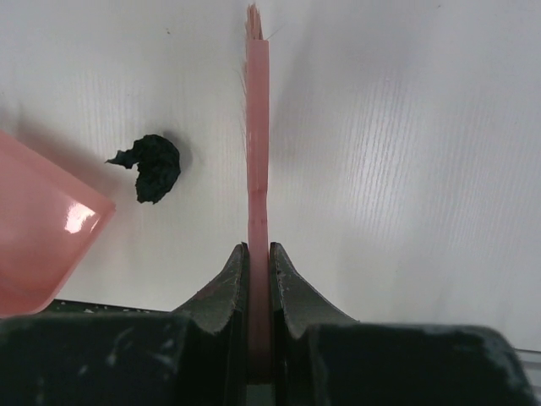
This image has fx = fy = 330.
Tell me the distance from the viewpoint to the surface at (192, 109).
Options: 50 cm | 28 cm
28 cm
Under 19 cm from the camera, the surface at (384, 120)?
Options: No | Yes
No
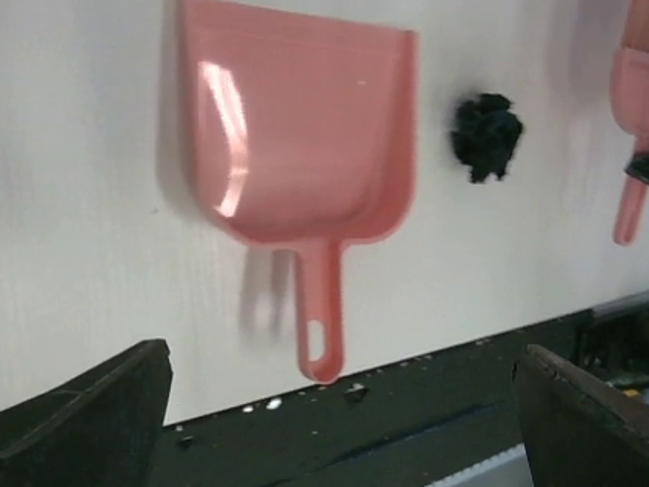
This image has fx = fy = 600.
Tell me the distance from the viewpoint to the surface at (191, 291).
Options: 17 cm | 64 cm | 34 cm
34 cm
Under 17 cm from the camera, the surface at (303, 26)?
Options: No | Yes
No
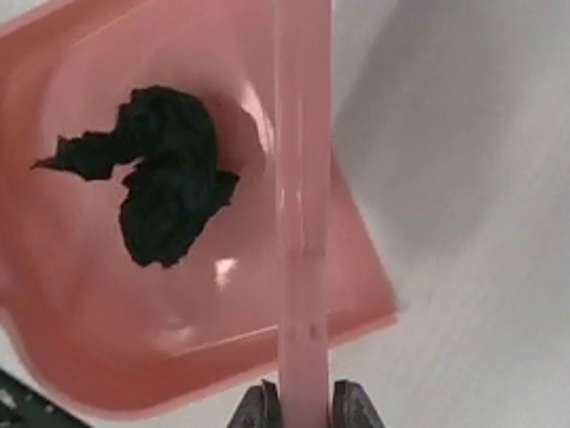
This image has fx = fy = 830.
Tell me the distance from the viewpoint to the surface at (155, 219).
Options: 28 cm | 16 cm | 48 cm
28 cm
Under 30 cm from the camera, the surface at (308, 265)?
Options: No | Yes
Yes
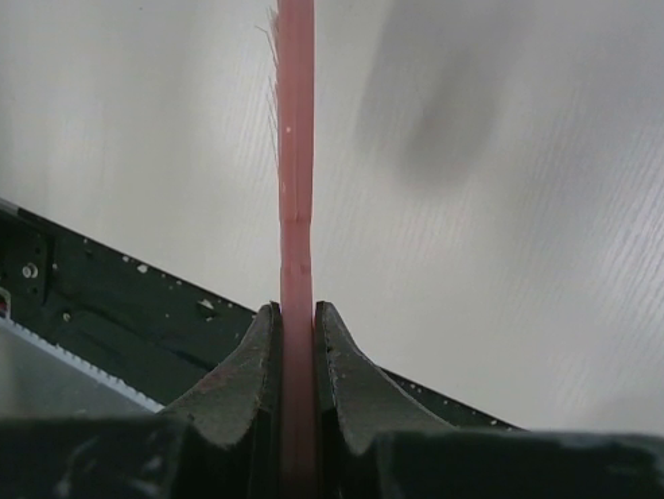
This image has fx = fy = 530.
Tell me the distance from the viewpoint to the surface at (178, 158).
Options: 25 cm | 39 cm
39 cm
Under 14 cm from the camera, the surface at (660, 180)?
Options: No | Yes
No
